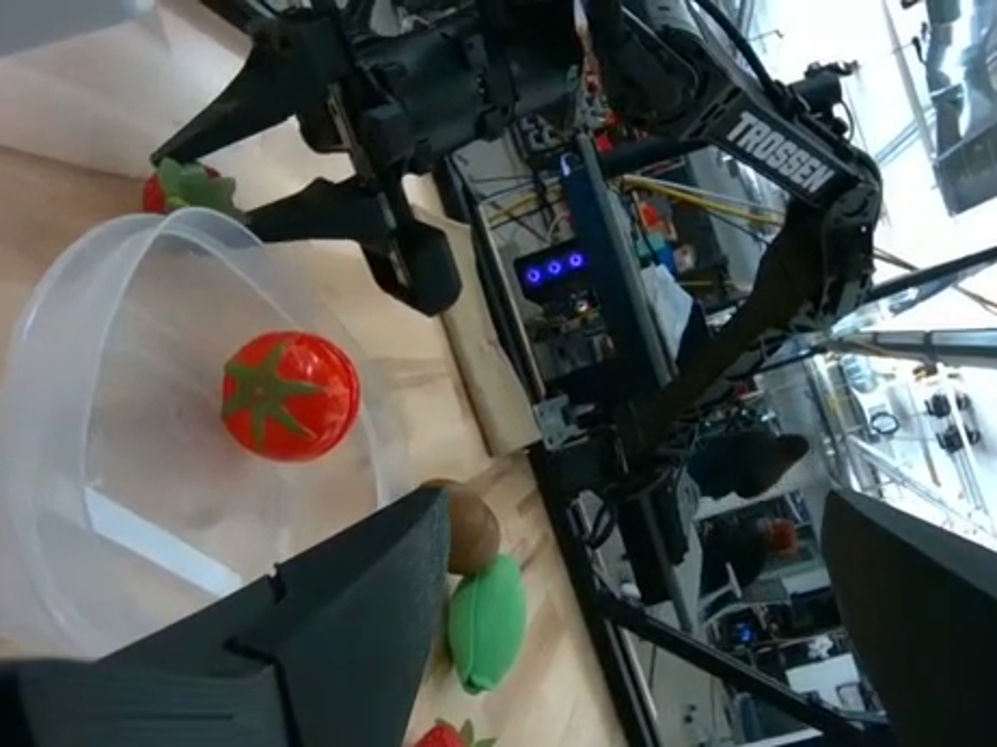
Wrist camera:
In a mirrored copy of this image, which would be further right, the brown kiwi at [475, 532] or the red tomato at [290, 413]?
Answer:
the red tomato
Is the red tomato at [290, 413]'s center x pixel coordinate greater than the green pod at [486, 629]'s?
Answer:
no
